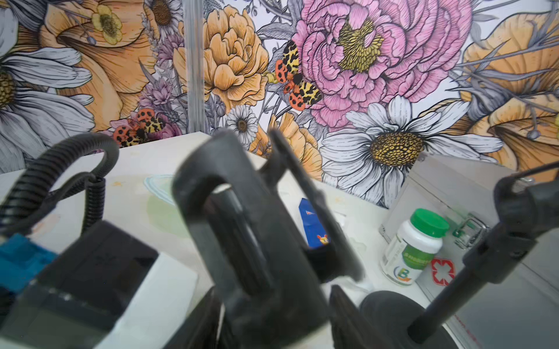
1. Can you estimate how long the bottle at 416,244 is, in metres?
0.109
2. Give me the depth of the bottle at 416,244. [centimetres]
26.4
